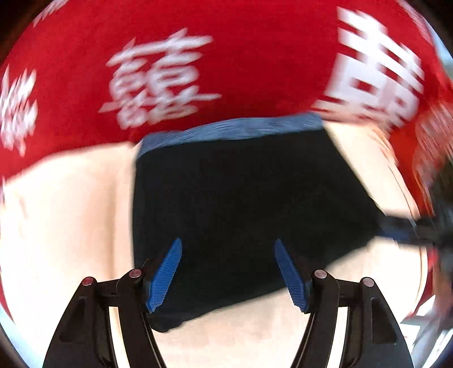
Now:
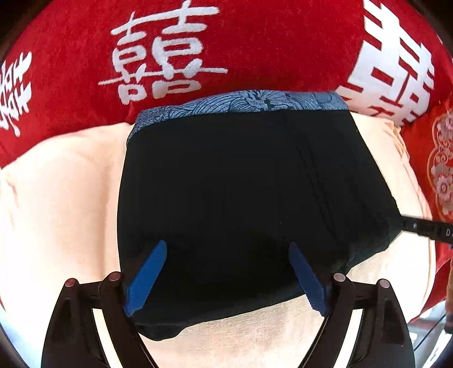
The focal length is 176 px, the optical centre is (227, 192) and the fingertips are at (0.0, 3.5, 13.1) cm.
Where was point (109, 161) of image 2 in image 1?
[114, 179]
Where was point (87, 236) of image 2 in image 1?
[96, 245]
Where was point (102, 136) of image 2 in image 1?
[106, 156]
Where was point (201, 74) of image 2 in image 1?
[193, 101]
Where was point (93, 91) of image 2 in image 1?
[96, 114]
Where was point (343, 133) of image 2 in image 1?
[321, 149]
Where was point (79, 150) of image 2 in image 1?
[84, 168]
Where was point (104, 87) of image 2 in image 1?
[105, 111]
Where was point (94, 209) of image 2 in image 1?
[102, 221]
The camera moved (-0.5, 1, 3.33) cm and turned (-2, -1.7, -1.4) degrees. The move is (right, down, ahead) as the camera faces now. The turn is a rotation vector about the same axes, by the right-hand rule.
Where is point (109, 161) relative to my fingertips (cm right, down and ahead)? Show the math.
Match in image 1: (114, 179)
Lens distortion: too large to triangulate
Depth: about 18.7 cm
Right of the camera: about -15.1 cm
Down from the camera: about -4.0 cm
Offset = (right, down, depth) - fingertips = (-15.1, -4.0, 18.7) - (0.0, 3.5, 13.1) = (-15.1, -7.5, 5.6) cm
Between the fingers? no
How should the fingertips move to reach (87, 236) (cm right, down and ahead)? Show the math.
Match in image 1: (96, 245)
Lens distortion: too large to triangulate
Depth: about 15.9 cm
Right of the camera: about -17.1 cm
Down from the camera: about 5.4 cm
Offset = (right, down, depth) - fingertips = (-17.1, 5.4, 15.9) - (0.0, 3.5, 13.1) = (-17.1, 1.9, 2.8) cm
Between the fingers? no
